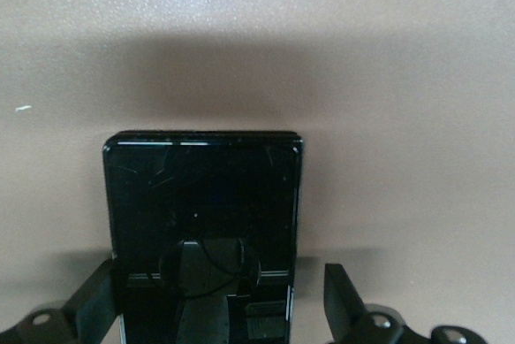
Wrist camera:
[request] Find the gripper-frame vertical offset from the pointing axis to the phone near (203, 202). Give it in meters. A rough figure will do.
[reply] up 0.04
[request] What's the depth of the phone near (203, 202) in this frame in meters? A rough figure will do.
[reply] 0.12
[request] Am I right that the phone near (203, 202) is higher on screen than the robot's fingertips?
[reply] yes
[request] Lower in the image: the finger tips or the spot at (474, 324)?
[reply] the spot at (474, 324)
